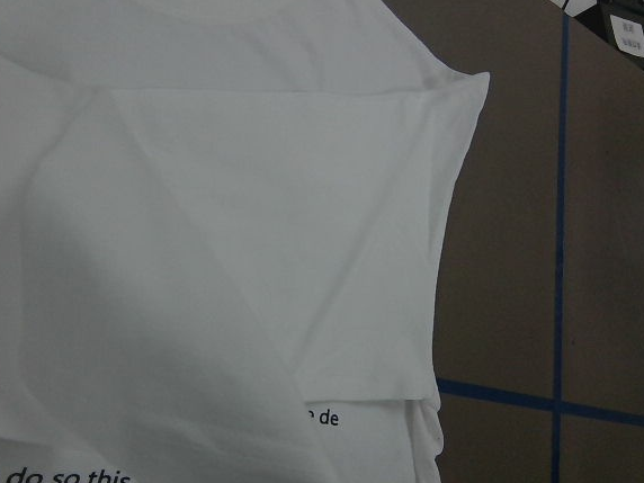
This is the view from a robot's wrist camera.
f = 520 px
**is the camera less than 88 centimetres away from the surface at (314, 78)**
yes

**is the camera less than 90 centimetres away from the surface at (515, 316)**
yes

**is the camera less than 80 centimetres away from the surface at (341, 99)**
yes

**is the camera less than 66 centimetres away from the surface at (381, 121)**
yes

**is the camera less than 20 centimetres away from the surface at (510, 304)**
no

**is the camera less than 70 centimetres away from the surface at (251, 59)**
yes

